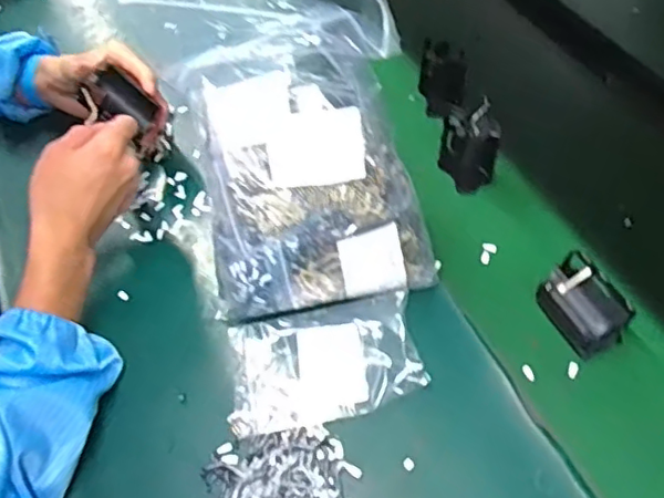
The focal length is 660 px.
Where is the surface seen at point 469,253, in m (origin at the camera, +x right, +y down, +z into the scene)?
(0.122, 0.004, 0.582)

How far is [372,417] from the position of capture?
0.486 metres

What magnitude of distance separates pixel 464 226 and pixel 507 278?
0.208 ft

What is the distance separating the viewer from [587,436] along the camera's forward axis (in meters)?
0.487

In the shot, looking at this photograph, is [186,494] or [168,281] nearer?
[186,494]

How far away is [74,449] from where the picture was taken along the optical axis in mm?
474

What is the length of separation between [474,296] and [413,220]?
0.296ft

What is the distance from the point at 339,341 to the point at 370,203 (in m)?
0.119

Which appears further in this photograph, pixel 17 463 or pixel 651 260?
pixel 651 260

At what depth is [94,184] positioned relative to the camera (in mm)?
518

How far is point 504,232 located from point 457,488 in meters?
0.241

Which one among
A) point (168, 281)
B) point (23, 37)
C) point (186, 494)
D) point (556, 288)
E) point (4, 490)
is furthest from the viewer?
point (23, 37)

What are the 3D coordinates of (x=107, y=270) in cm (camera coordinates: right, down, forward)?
(-20.2, 1.9, 59.5)

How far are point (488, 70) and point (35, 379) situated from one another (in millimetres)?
714

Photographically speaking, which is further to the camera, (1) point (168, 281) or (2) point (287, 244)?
(1) point (168, 281)

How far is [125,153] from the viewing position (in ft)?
1.765

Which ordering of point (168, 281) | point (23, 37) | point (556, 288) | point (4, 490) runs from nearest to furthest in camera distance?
1. point (4, 490)
2. point (556, 288)
3. point (168, 281)
4. point (23, 37)

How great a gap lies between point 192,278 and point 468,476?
28.7 centimetres

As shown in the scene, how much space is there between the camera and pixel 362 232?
1.635ft

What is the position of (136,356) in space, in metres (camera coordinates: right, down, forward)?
(-0.161, 0.089, 0.544)

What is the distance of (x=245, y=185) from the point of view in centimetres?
49.0

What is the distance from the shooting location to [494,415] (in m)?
0.475

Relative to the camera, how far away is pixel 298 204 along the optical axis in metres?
0.482
